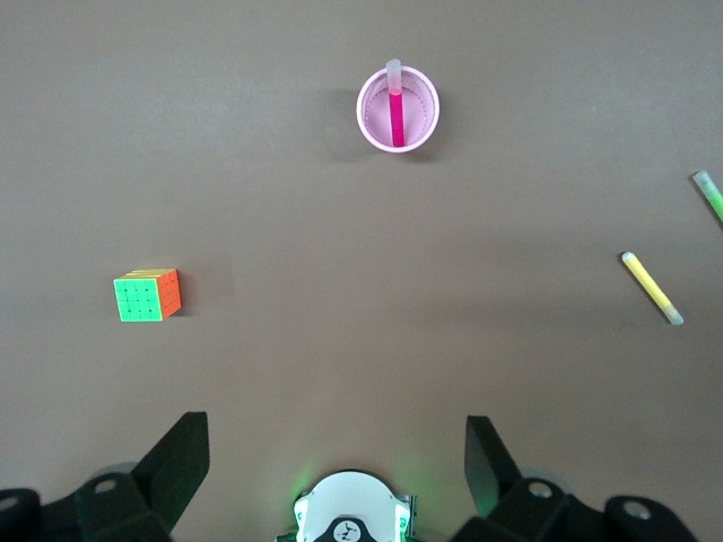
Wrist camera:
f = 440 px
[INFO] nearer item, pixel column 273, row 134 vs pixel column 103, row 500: pixel column 103, row 500
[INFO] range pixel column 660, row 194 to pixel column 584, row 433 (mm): 366
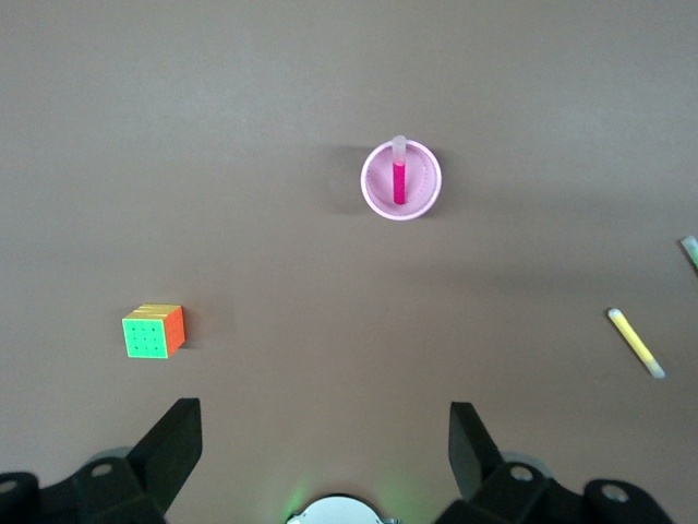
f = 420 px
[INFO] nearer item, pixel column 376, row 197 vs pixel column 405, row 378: pixel column 376, row 197
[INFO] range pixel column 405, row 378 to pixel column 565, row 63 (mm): 479
